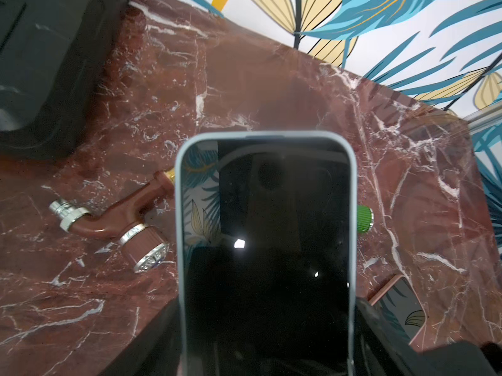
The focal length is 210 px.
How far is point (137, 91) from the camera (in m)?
0.267
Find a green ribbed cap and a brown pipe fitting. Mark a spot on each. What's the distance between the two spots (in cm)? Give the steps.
Green ribbed cap: pixel (364, 219), depth ≈ 29.8 cm
Brown pipe fitting: pixel (118, 221), depth ≈ 20.6 cm
Difference in the image plane ≈ 28.5 cm
Depth difference = 29.8 - 20.6 = 9.2 cm
Total distance = √(difference in the image plane² + depth difference²) = √(28.5² + 9.2²) = 29.9 cm
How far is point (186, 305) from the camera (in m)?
0.092
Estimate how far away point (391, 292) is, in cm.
32.5
